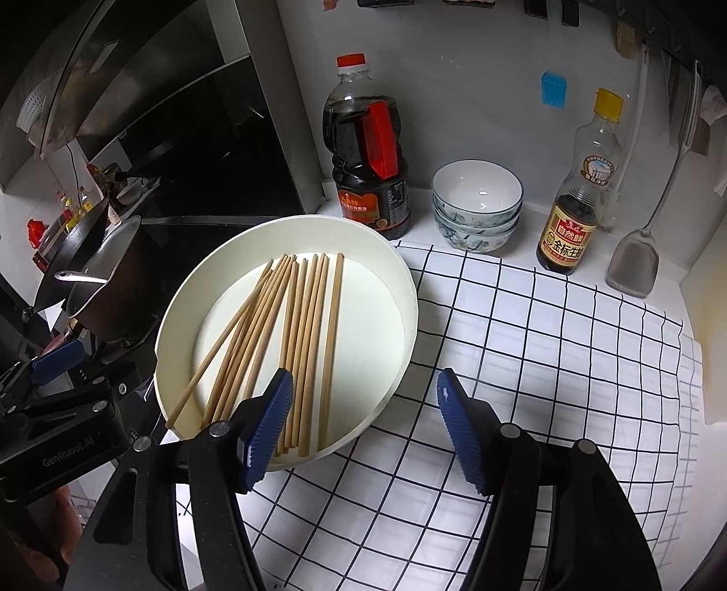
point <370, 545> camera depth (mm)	189
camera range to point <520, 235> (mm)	368
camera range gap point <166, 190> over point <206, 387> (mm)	211
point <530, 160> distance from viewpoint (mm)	296
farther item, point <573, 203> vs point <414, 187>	point <414, 187>
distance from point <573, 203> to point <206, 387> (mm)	479
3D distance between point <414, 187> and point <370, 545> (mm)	470
